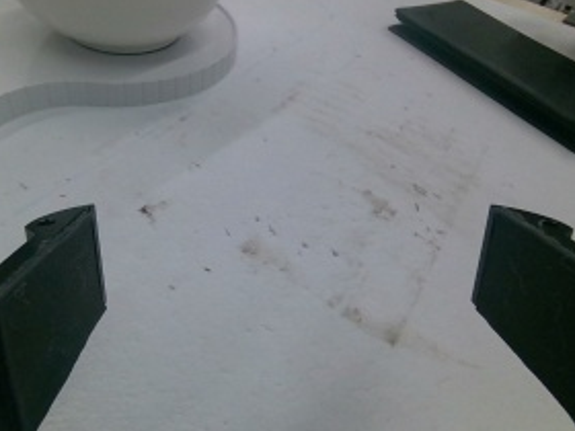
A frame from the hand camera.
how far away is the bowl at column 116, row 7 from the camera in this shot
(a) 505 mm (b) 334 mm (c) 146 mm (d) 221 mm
d
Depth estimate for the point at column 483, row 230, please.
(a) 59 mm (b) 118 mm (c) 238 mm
c
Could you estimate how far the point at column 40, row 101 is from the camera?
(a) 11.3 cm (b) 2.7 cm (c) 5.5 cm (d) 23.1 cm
d
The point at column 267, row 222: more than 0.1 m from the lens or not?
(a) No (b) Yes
b
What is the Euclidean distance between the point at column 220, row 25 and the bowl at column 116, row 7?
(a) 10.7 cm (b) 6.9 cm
a
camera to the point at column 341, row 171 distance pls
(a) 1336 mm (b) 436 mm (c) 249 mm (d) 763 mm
c
